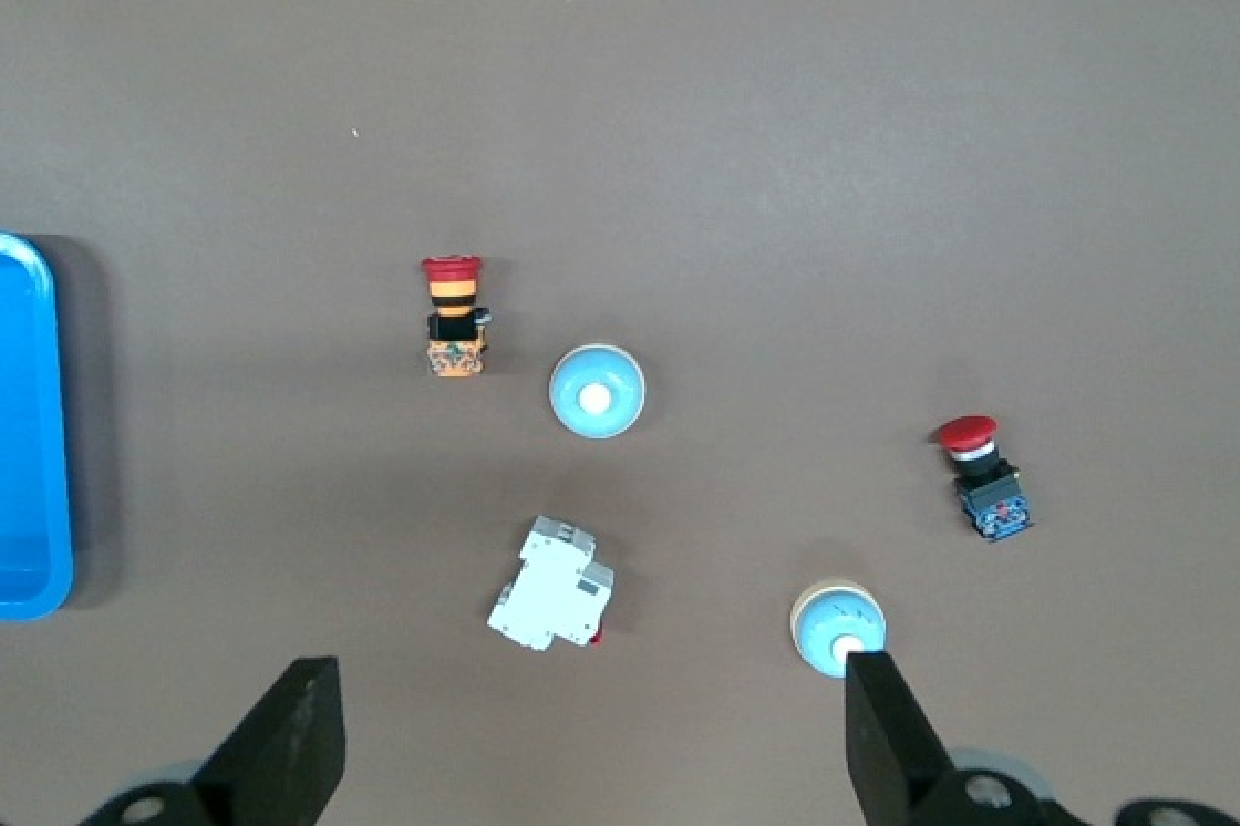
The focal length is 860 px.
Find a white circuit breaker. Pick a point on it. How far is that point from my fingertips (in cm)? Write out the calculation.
Where the fingertips would meet: pixel (592, 669), depth ≈ 16.4 cm
White circuit breaker: pixel (559, 596), depth ≈ 56.7 cm
Ahead = object depth - fingertip depth = 56.7 - 16.4 = 40.3 cm
Right of the fingertips ≈ -4.9 cm
Down from the fingertips ≈ 9.8 cm
Straight-line distance = √(ahead² + right² + down²) = √(40.3² + (-4.9)² + 9.8²) = 41.8 cm
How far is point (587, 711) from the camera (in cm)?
61.5
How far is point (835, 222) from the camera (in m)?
0.567
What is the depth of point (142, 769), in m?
0.626
